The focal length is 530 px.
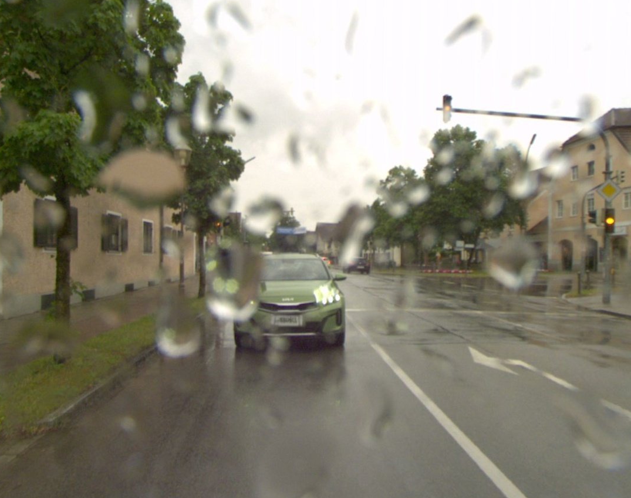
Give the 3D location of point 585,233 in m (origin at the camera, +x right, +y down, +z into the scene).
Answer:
(18.88, -1.01, 38.93)

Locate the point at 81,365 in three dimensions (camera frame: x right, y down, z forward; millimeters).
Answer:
(-3257, 1620, 7172)

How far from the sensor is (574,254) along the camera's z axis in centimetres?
4805

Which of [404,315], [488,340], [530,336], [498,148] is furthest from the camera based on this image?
[498,148]

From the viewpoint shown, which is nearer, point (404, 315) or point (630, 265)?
point (404, 315)

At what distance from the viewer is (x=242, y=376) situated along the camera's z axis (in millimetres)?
7292

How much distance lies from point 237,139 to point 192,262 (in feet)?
44.8

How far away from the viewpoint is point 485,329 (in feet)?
38.1

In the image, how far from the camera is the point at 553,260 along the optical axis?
51.4m

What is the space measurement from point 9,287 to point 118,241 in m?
6.83

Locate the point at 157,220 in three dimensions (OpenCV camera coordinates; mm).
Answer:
(-6788, -1191, 22345)

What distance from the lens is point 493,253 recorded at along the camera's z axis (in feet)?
229

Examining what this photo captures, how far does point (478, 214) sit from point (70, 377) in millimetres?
46868

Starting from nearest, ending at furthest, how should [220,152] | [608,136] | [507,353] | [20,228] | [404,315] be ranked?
[507,353] → [20,228] → [404,315] → [220,152] → [608,136]

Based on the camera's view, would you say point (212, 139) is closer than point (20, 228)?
No

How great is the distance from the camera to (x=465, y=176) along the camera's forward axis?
154 feet

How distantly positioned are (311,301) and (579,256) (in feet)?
149

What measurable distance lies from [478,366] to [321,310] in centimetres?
242

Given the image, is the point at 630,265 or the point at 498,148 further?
the point at 498,148

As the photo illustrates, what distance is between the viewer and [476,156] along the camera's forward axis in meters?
48.9

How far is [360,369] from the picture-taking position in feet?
24.8

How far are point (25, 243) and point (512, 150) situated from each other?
44799 millimetres

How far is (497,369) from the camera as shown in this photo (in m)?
7.57
